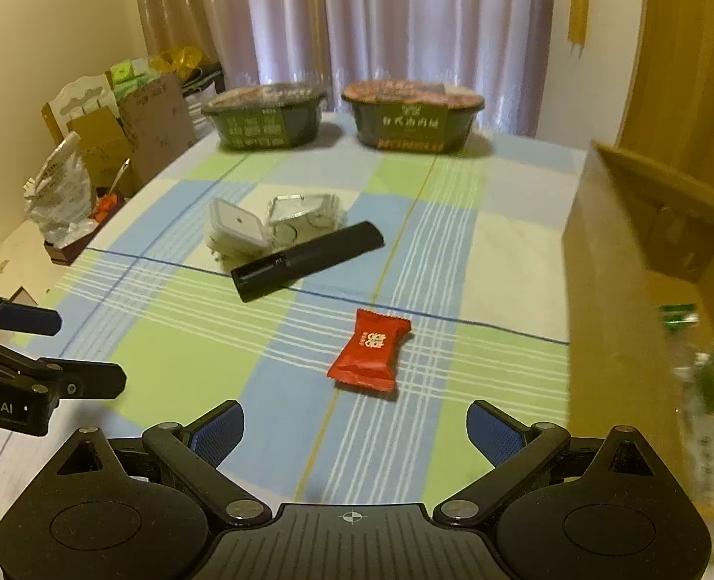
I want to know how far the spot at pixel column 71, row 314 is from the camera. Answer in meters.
0.322
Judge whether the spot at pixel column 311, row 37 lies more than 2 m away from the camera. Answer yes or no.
No.
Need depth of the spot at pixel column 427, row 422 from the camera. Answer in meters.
0.235
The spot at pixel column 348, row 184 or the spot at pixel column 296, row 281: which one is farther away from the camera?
spot at pixel column 348, row 184
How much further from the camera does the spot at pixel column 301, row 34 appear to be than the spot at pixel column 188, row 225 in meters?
0.748
